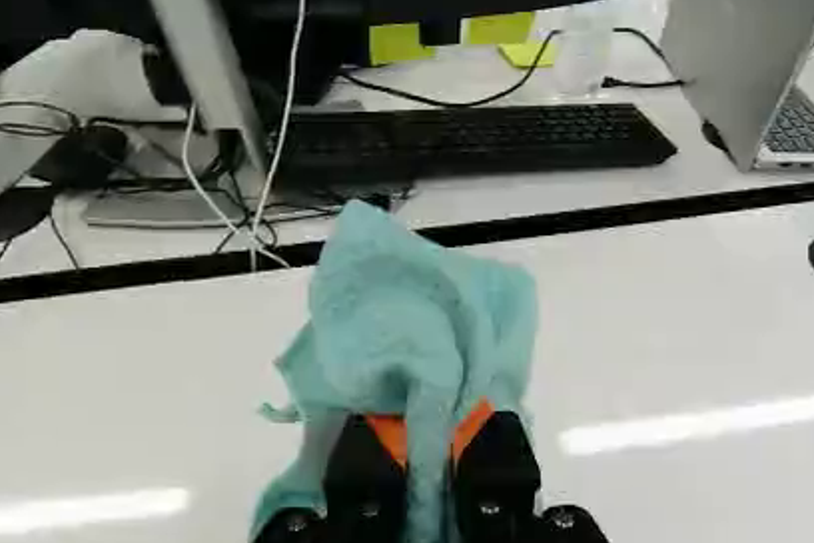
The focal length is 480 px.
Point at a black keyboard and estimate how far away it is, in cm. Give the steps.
Pixel: (467, 142)
Opposite edges: (285, 149), (666, 140)
Apparent span = √((666 − 285)² + (149 − 140)²) = 381 px
True span ≈ 41.8 cm
Depth = focal length × true span ÷ apparent span = 480 × 41.8 ÷ 381 = 52.7 cm
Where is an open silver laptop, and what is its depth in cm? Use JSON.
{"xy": [775, 20], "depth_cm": 45.9}
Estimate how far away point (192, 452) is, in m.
0.338
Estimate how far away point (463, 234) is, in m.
0.479
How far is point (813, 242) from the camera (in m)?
0.464
